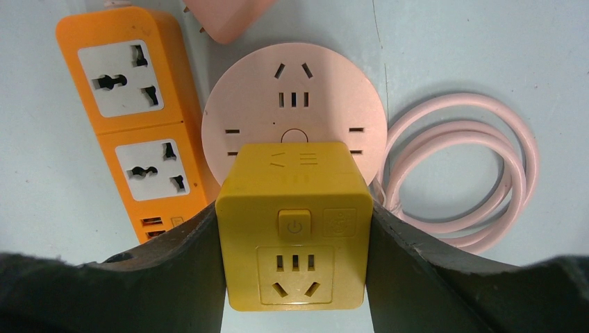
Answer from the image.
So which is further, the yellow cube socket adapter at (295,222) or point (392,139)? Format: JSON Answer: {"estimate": "point (392,139)"}
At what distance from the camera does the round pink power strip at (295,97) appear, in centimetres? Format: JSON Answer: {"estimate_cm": 14.3}
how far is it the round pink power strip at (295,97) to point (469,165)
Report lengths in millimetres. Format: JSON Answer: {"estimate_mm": 126}
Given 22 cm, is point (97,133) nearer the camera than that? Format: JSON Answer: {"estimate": true}
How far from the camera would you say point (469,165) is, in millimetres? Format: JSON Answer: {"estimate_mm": 191}
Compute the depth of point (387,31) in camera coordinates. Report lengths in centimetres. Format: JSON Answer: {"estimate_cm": 15.6}
